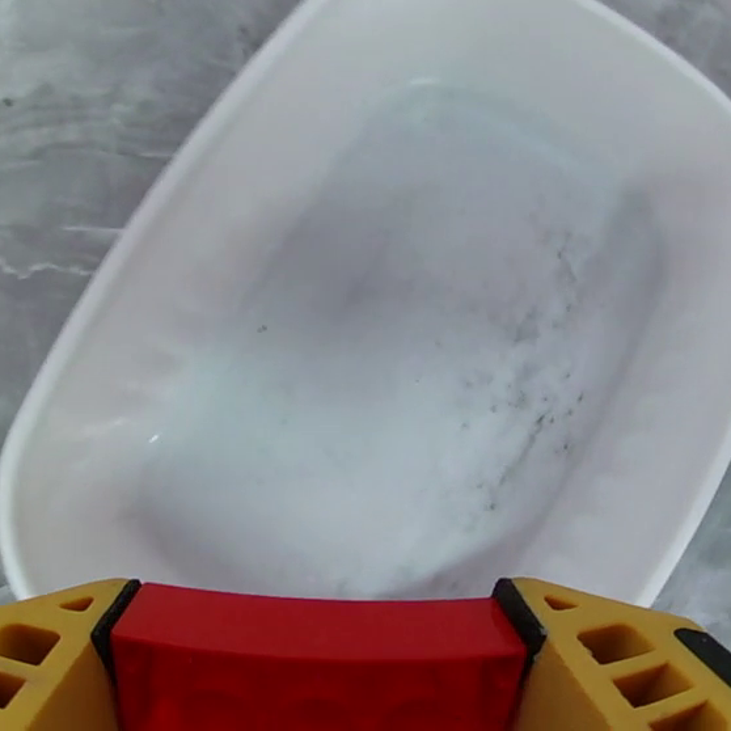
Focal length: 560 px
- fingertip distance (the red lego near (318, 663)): 2.7 cm
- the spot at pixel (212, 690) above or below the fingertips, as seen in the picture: below
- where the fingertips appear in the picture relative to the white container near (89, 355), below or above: below
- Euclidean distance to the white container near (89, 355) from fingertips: 8.8 cm
